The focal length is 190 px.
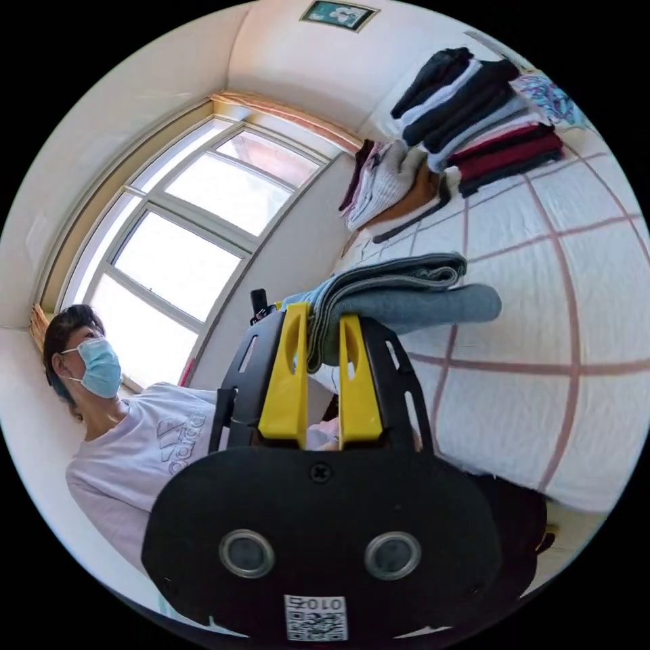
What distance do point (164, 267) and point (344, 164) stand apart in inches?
77.19

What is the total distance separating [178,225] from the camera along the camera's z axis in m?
1.129

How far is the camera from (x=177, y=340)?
1.257m

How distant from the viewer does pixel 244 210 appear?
1.350 meters

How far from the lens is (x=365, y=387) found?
74 mm

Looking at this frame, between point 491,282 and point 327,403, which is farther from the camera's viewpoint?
point 327,403

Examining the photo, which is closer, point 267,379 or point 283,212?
point 267,379

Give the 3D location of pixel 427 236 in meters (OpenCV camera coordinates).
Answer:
(0.308, -0.289, 0.487)

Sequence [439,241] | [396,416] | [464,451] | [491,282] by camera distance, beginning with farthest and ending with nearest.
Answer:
[439,241] > [491,282] > [464,451] > [396,416]

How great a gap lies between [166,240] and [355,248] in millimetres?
1498

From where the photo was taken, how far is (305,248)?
1419 mm

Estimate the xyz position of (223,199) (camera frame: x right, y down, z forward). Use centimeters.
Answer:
(-88.5, -114.6, 126.9)

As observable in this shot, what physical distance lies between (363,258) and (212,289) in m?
1.143

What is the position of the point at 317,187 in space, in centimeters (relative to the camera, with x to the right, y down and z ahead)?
(-8.2, -132.9, 145.3)

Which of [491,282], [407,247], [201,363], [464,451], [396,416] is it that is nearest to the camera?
[396,416]

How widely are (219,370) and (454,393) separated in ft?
4.748

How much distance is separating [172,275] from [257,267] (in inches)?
28.25

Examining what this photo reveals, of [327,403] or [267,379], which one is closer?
[267,379]

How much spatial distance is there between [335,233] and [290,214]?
411mm

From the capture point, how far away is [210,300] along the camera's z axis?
1310mm

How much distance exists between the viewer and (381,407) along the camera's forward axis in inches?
2.64

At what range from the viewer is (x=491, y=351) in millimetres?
213

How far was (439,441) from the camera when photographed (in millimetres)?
233
